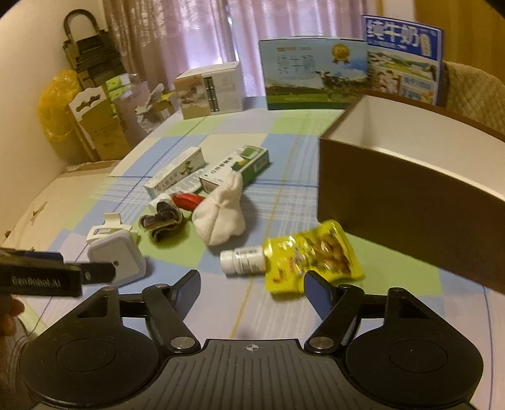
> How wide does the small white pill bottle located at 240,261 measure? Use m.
around 0.029 meters
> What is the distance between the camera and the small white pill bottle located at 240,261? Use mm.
around 246 millimeters
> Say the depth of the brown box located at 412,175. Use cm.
around 17.8 centimeters
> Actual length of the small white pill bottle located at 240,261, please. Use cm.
around 4.9 centimeters
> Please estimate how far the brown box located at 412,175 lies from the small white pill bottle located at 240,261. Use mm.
around 192 millimeters
